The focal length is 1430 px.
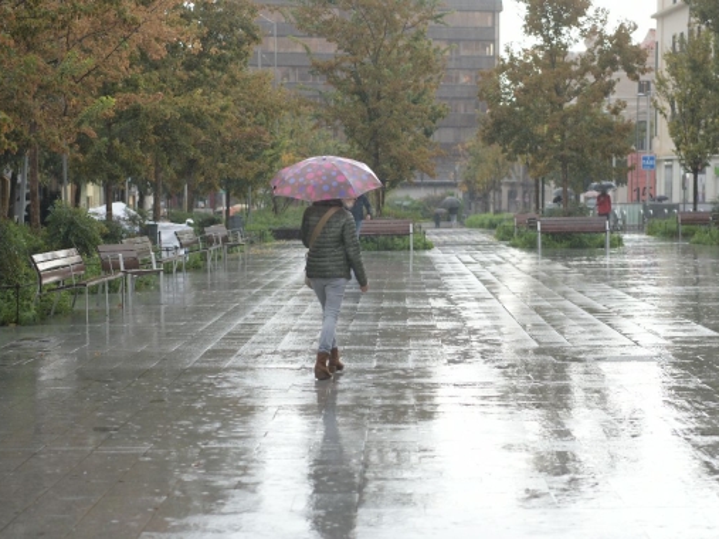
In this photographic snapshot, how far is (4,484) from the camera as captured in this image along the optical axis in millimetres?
7469

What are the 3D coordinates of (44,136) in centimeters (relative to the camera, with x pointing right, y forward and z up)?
(-447, 2048, 188)

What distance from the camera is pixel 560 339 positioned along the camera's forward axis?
47.2 feet

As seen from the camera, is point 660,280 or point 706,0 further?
point 706,0

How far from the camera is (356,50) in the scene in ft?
131

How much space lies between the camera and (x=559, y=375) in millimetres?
11633

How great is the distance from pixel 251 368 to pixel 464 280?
1229 centimetres

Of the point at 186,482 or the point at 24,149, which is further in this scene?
the point at 24,149

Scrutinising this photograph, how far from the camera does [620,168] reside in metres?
42.5

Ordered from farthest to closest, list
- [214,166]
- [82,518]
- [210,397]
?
[214,166] → [210,397] → [82,518]

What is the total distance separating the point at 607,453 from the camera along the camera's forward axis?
8.18 metres

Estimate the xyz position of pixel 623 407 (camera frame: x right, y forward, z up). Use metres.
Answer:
(1.82, 9.85, -0.95)

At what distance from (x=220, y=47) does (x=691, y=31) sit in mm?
21427

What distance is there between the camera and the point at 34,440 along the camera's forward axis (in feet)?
28.9

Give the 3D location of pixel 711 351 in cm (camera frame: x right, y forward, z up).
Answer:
(325, 1318, -75)

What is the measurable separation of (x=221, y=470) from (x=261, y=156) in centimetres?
3476

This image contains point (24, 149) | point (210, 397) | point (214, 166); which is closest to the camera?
point (210, 397)

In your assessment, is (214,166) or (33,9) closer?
(33,9)

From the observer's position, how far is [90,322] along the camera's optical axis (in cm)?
1663

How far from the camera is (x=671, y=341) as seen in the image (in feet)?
46.3

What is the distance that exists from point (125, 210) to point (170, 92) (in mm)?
5549

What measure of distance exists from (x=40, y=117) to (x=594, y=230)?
696 inches

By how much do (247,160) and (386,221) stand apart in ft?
17.2
